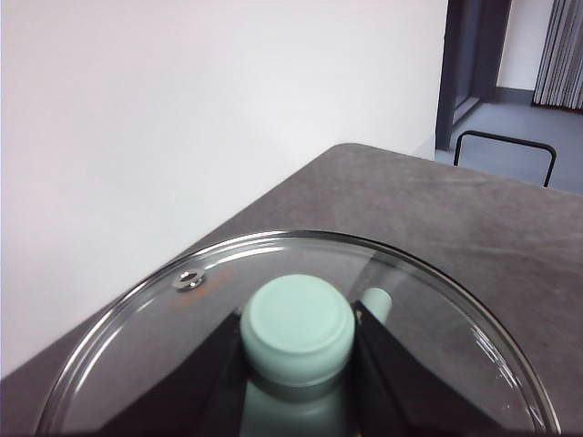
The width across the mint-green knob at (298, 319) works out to 28 mm.
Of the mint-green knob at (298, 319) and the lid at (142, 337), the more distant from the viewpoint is the lid.
